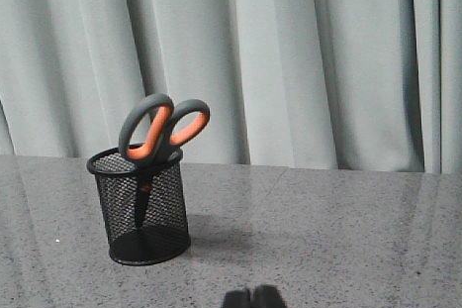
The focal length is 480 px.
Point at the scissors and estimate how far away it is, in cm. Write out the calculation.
Pixel: (163, 143)
Edge pixels: (127, 159), (185, 101)
Apparent size = √((185 - 127)² + (159 - 101)²) = 82 px
Actual size ≈ 7.1 cm
Depth = focal length · actual size / apparent size = 480 · 7.1 / 82 = 41.6 cm
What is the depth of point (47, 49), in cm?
76.7
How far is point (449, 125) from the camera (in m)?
0.617
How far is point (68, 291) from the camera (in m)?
0.431
